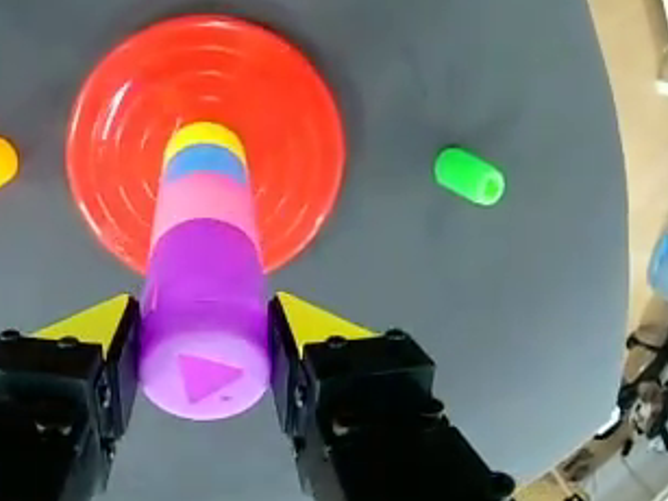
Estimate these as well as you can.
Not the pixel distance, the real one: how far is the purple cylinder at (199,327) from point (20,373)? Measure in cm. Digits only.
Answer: 4.4
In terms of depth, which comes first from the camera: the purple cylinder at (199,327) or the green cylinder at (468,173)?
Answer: purple cylinder
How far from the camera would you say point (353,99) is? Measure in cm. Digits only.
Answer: 28.2
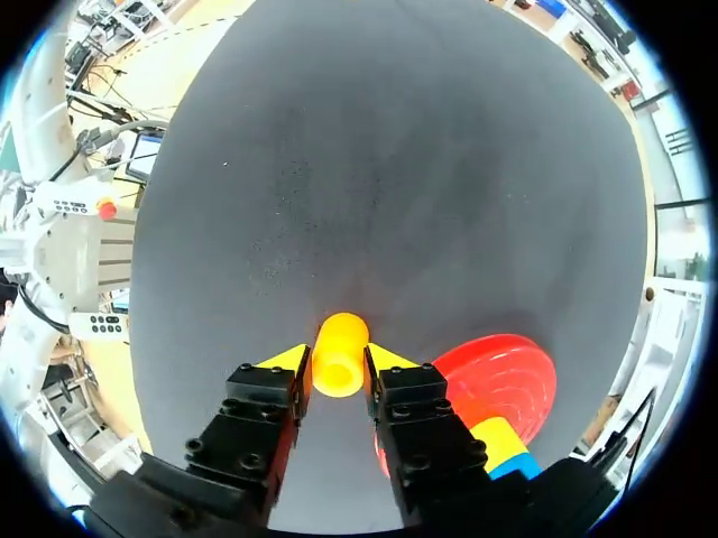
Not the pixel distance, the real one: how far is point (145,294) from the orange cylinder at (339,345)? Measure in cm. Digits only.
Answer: 18.6
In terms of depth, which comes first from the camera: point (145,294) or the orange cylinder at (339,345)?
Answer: orange cylinder at (339,345)
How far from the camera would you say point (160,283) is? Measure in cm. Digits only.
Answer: 15.5
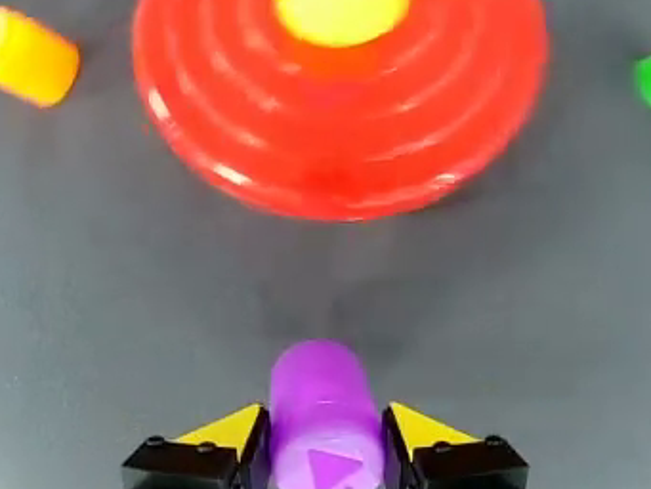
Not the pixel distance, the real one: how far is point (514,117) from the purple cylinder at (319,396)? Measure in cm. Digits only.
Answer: 12.4
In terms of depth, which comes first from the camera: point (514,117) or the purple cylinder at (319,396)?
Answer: purple cylinder at (319,396)
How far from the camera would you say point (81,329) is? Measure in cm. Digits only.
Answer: 17.2
